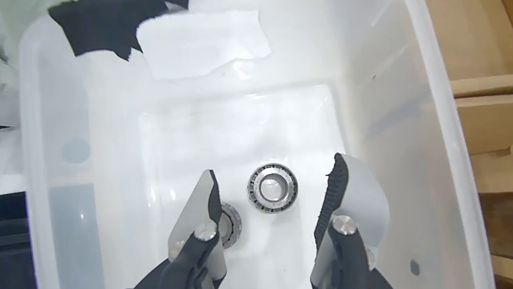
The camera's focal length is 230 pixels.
Planning a pinch grasp: is the small steel bearing at (273,189) narrower than the 9 centimeters finger gap?
a: Yes b: No
=> a
From this vantage point, how far off is the small steel bearing at (273,189)?
a: 30.2 centimeters b: 18.7 centimeters c: 11.6 centimeters
=> b
